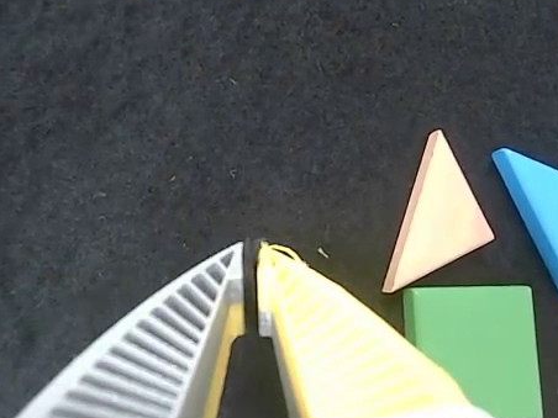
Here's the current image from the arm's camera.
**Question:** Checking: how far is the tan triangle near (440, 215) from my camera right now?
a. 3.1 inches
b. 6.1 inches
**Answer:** b.

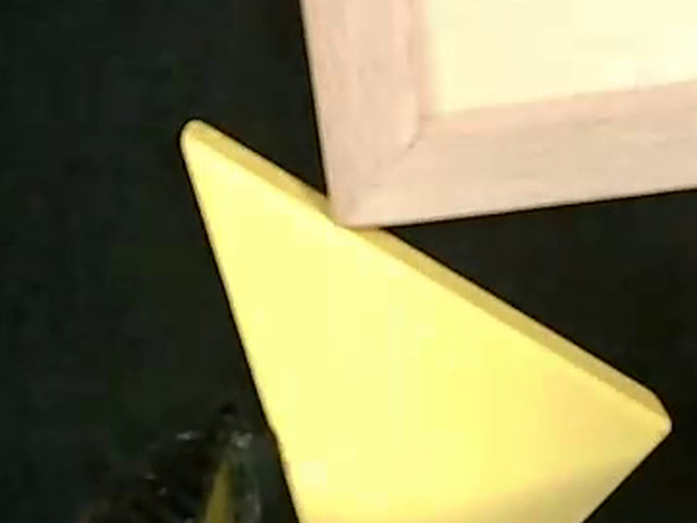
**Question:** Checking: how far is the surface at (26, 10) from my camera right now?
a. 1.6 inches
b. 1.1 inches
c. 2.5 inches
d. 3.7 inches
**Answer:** d.

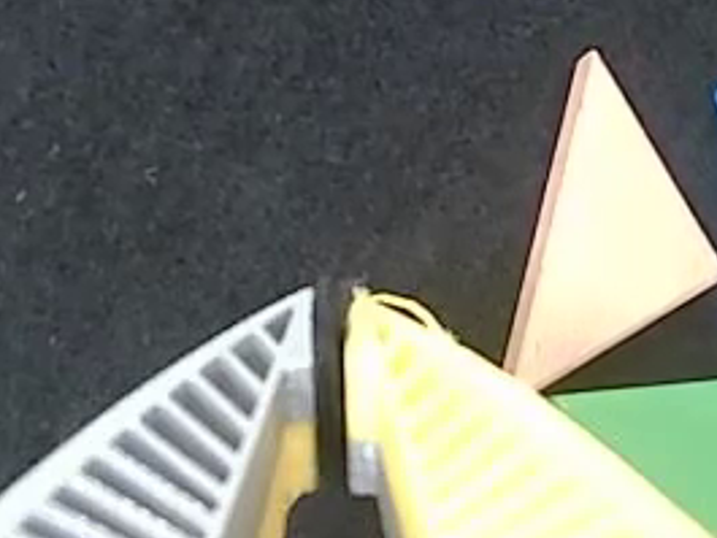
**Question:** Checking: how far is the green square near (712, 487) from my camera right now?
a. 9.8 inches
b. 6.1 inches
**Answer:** b.

